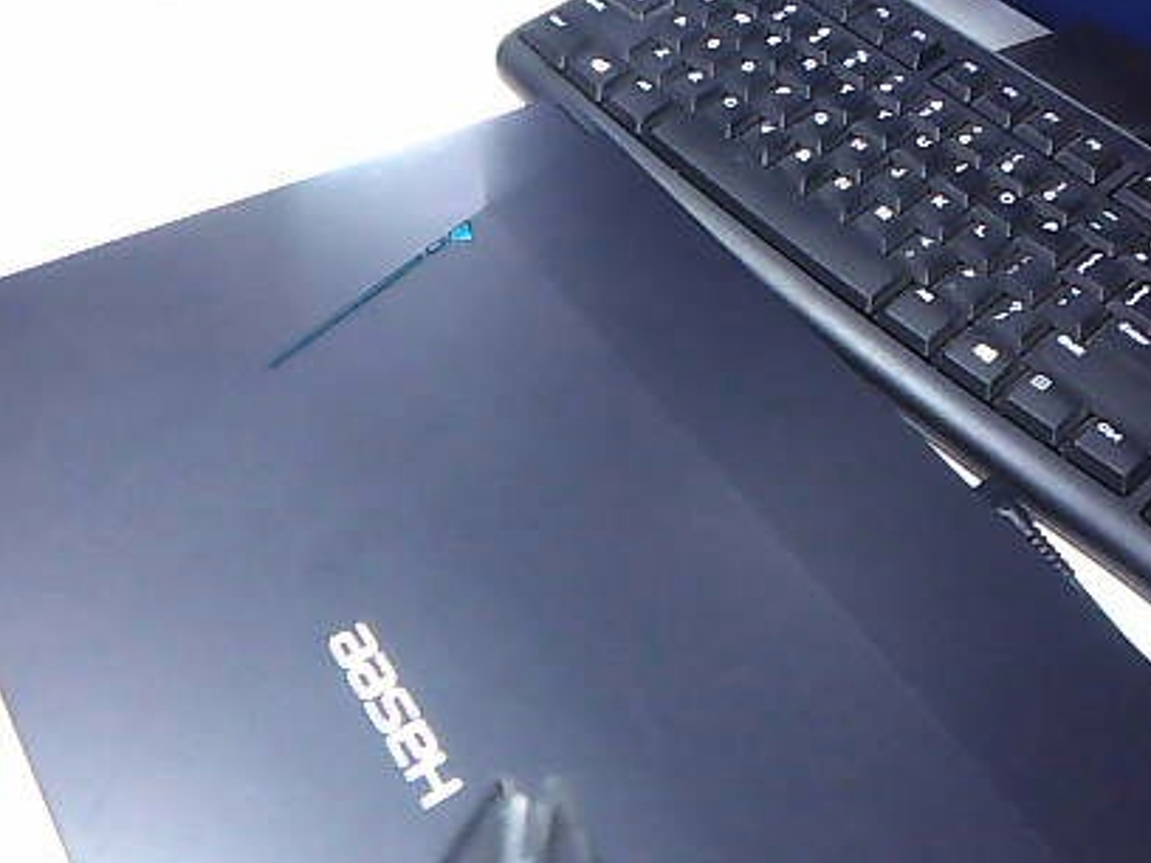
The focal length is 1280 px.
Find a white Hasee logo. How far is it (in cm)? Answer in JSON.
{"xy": [393, 712], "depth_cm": 29.5}
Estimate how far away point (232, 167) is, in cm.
44.2
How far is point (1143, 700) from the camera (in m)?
0.317
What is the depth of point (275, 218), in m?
0.400
